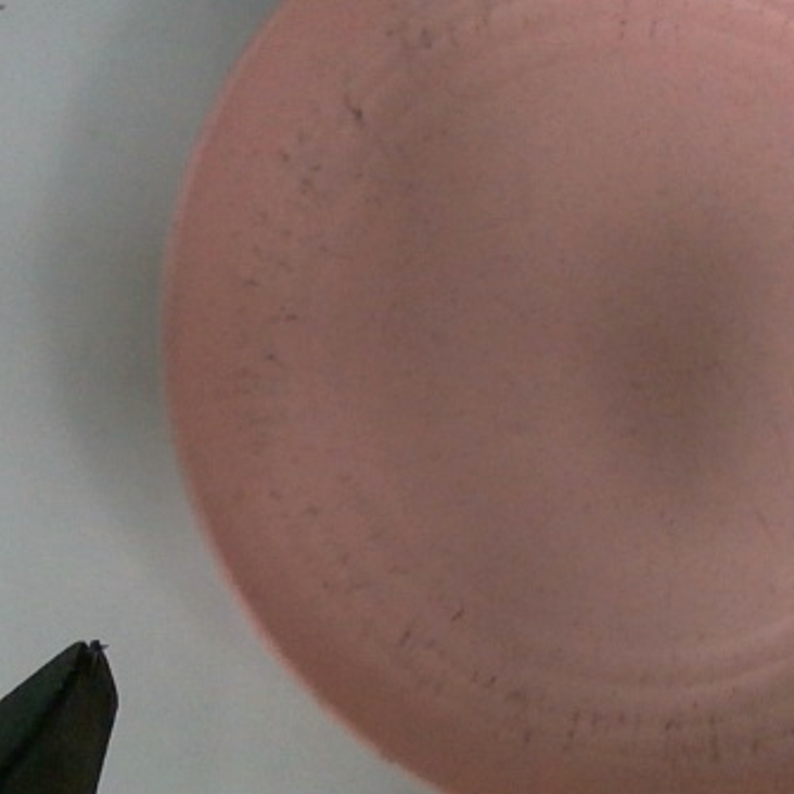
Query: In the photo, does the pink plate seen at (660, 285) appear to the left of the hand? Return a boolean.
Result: False
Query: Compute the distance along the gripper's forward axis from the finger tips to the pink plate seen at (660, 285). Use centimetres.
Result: 13.6 centimetres.
